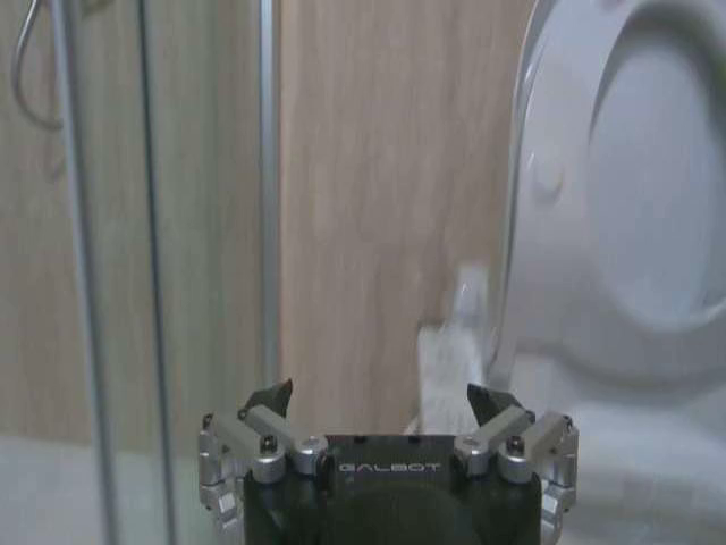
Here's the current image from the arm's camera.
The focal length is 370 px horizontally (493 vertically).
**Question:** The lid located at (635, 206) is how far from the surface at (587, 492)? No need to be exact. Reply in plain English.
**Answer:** From the surface at (587, 492) to the lid located at (635, 206) it is 292 millimetres.

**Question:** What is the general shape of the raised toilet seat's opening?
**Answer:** A rounded oval

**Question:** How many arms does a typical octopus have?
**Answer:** A typical octopus has eight arms.

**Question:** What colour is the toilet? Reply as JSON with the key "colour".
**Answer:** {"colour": "white"}

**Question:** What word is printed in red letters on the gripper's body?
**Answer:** It says GALBOT, but the letters are pale, not red

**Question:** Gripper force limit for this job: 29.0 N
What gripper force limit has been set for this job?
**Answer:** The gripper force limit is set to 29.0 N.

